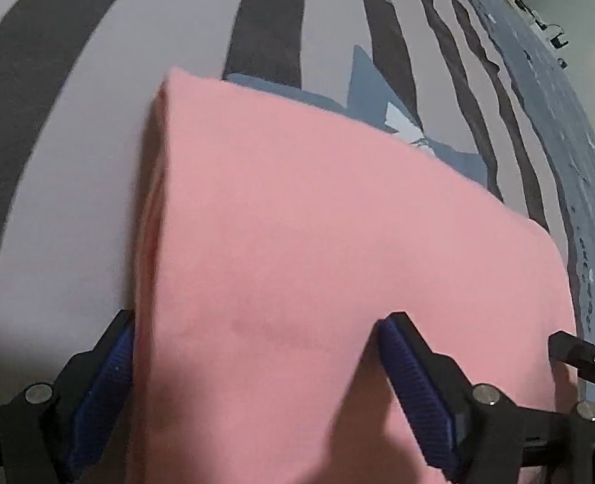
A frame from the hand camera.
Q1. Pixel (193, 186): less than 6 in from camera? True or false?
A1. True.

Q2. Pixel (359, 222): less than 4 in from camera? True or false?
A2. False.

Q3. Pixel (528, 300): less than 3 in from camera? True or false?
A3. False.

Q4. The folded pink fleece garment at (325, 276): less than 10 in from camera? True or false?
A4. True.

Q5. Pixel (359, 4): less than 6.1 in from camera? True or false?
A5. False.

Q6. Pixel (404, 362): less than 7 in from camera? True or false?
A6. True.

